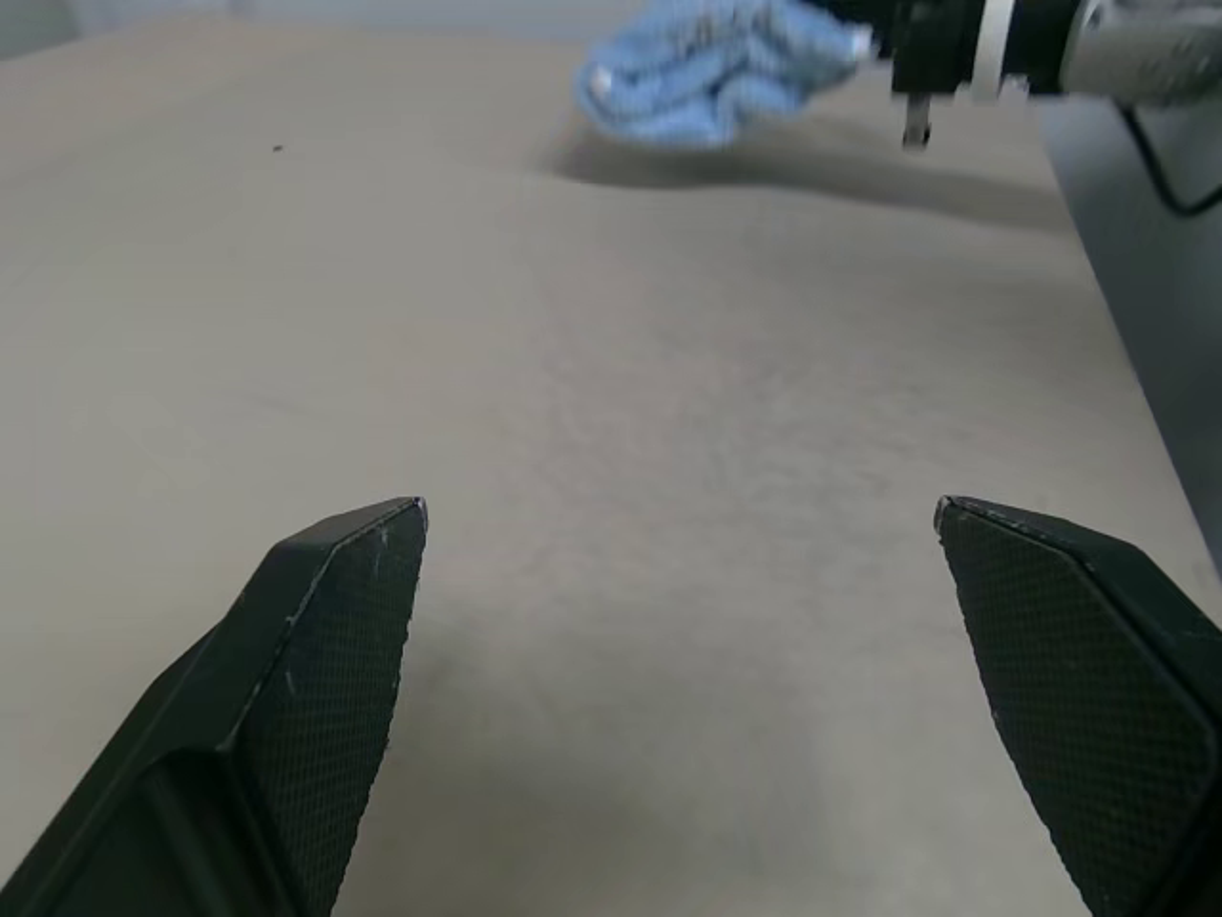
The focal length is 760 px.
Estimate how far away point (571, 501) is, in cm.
22.6
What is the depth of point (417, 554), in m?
0.101
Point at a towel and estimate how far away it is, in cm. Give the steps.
Pixel: (711, 67)
Edges: (579, 75), (852, 75)
Size in the image = 852 - 579 = 273 px
Physical size: about 13.8 cm
Distance from the camera = focal length * physical size / size in the image = 760 * 13.8 / 273 = 38.4 cm
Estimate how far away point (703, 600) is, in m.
0.199
